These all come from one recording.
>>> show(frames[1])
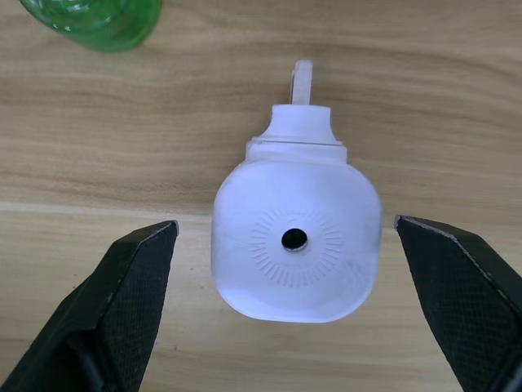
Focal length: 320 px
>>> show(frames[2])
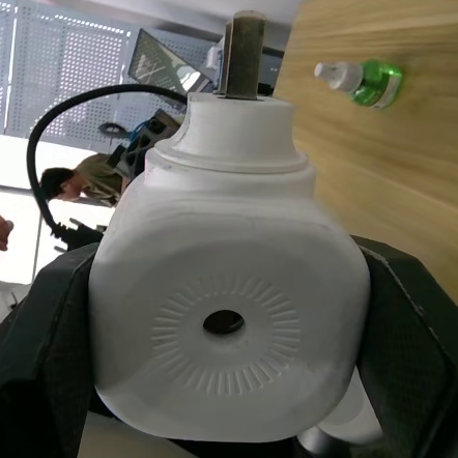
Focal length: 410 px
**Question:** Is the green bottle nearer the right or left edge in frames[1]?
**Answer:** left

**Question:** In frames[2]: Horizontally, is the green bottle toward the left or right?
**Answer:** right

